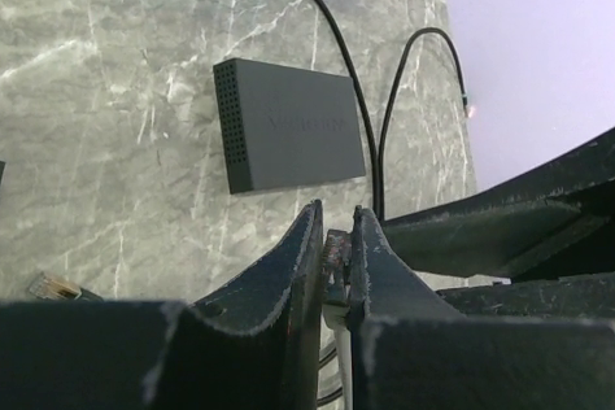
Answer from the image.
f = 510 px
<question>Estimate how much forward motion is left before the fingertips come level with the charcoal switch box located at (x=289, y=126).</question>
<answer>20.1 cm</answer>
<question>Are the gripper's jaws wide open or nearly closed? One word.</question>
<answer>Closed</answer>
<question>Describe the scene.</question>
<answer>A robot gripper with dark, worn jaws reaches over a grey marbled surface. A dark rectangular box with a perforated side lies on it, with black cable running nearby. A cable connector sits at the lower left, and a pale lilac area fills the upper right.</answer>
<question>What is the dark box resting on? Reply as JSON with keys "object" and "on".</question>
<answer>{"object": "dark box", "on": "grey marbled surface"}</answer>
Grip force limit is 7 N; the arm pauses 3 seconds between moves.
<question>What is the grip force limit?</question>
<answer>The grip force limit is 7 N.</answer>
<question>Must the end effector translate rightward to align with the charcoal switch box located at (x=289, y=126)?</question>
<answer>no</answer>
